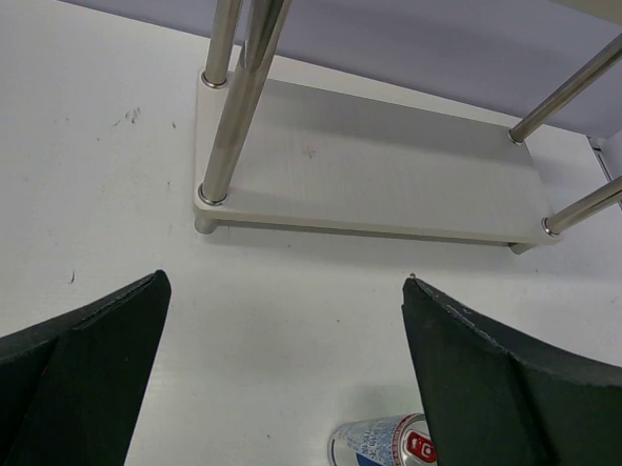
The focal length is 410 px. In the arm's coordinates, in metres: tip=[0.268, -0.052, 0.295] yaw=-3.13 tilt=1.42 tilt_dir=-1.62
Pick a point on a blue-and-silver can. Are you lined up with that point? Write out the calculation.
Blue-and-silver can: pixel (384, 449)
Spot straight below the gripper: (192, 399)
Gap right in the picture ≈ 0.136 m
Gap up in the picture ≈ -0.043 m
Picture right, in the arm's axes = (cos(yaw), sin(yaw)) = (cos(-3.13), sin(-3.13)) = (-1.000, -0.012)
Picture up, in the arm's axes = (-sin(yaw), cos(yaw)) = (0.012, -1.000)
Move = gap right × picture right + gap up × picture up = 0.136 × (-1.000, -0.012) + (-0.043) × (0.012, -1.000) = (-0.137, 0.041) m
Goal = tip + move = (0.268, -0.052) + (-0.137, 0.041) = (0.131, -0.011) m
Distance to move = √((-0.137)² + 0.041²) = 0.143 m
Lined up (within 0.02 m)? 0.143 ≥ 0.02, so no
